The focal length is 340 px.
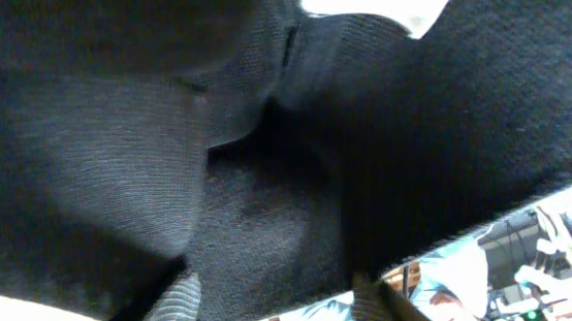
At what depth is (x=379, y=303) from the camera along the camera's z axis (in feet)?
0.24

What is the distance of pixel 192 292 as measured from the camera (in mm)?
91

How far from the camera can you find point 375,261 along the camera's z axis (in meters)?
0.11

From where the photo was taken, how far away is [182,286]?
0.08 metres

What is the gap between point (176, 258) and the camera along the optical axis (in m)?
0.11

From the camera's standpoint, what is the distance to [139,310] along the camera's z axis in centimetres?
6.4
